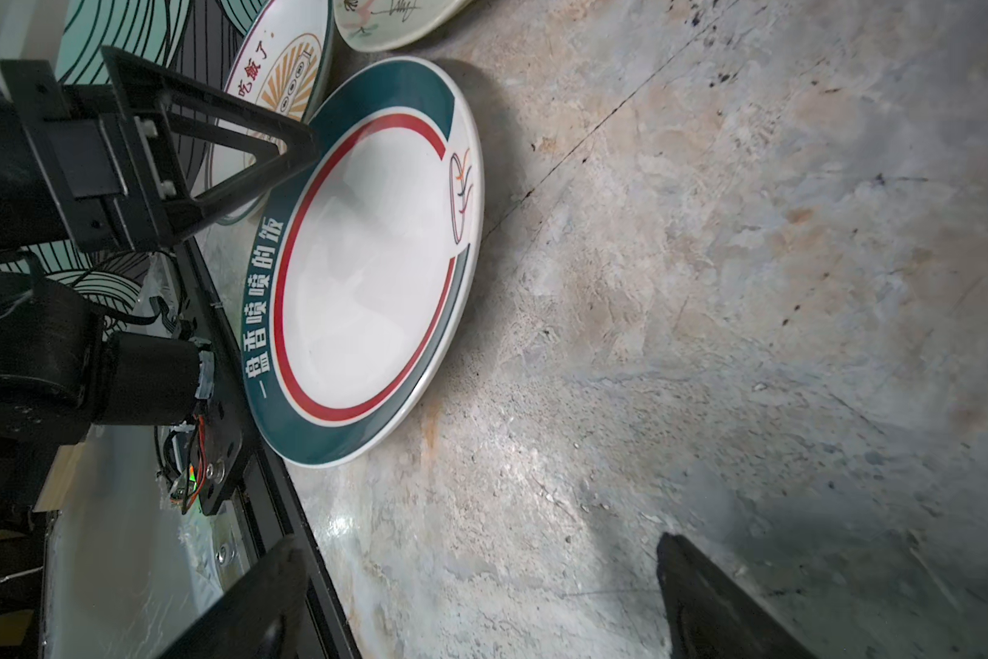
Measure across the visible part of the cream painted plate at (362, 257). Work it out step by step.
Real size ≈ 19.0 cm
Edge pixels: (303, 464), (420, 60)
Size in pixels = sqrt((420 - 303)^2 + (464 - 60)^2) = 421 px
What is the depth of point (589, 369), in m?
0.141
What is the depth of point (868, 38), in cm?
10.9
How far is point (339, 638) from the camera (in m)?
0.193
